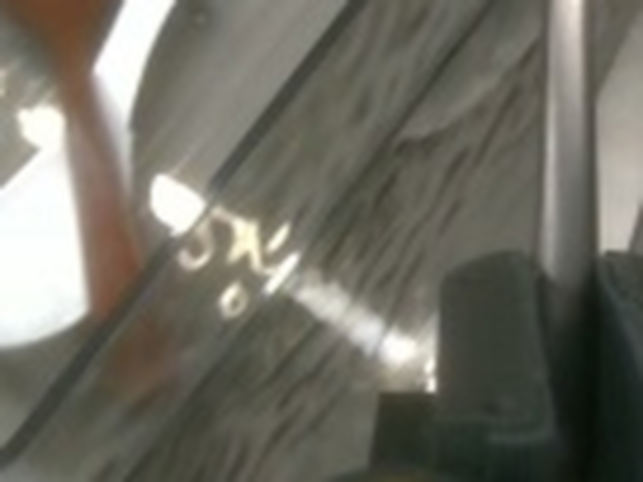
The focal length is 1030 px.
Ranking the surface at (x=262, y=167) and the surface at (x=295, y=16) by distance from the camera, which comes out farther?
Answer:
The surface at (x=295, y=16).
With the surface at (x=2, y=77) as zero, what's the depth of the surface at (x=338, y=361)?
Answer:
-6.6 cm.
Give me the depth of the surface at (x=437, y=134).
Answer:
25.4 cm.
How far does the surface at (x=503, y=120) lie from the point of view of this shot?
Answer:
26.3 cm.
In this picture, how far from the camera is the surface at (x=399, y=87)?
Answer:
24.4 cm.
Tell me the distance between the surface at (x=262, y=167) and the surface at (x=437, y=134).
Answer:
6.2 cm.
